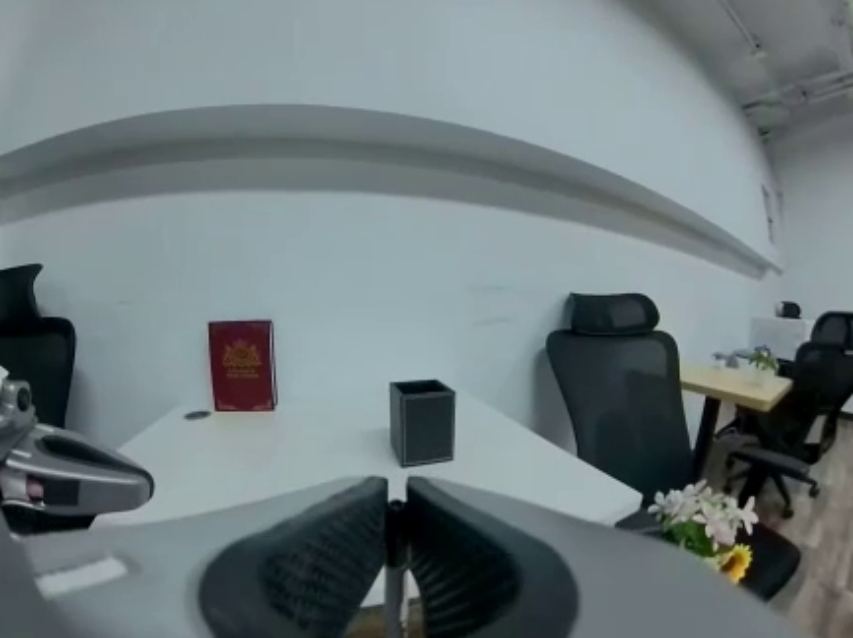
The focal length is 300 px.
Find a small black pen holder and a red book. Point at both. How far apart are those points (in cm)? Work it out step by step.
Small black pen holder: pixel (424, 408), depth ≈ 42.8 cm
Red book: pixel (241, 349), depth ≈ 66.3 cm
Difference in the image plane ≈ 42.0 cm
Depth difference = 66.3 − 42.8 = 23.5 cm
Total distance = √(difference in the image plane² + depth difference²) = √(42.0² + 23.5²) = 48.1 cm
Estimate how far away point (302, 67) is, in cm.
56.0
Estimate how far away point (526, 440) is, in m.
0.514
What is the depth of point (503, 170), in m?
0.884
